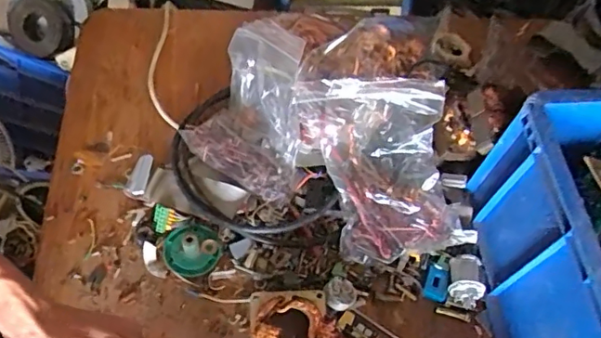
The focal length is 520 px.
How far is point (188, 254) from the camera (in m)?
0.603
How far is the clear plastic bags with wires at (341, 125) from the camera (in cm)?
61.0
